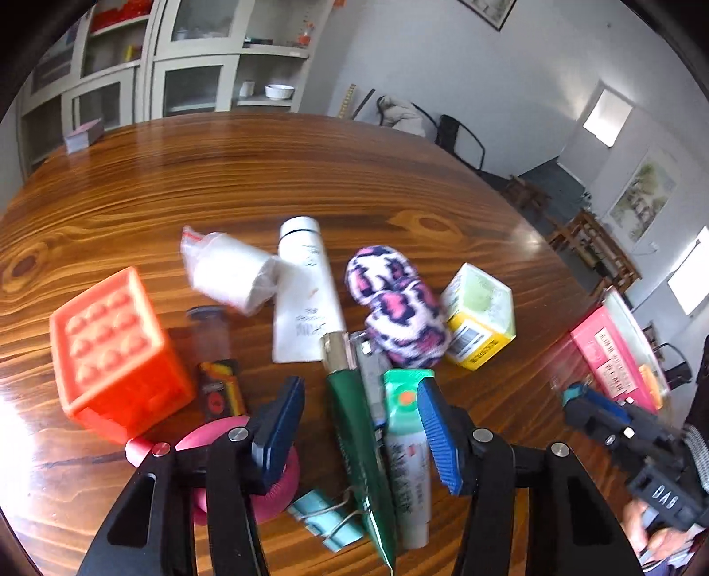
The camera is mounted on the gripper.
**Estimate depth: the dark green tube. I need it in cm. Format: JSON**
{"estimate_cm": 12.1}

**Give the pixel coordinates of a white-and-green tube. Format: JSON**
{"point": [405, 443]}

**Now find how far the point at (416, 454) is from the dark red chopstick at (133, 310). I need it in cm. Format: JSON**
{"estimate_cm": null}

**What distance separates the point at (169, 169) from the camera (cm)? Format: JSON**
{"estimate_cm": 24.9}

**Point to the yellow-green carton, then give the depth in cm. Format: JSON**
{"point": [481, 314], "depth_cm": 16.5}

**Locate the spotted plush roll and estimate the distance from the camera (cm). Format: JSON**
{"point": [399, 305], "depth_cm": 15.1}

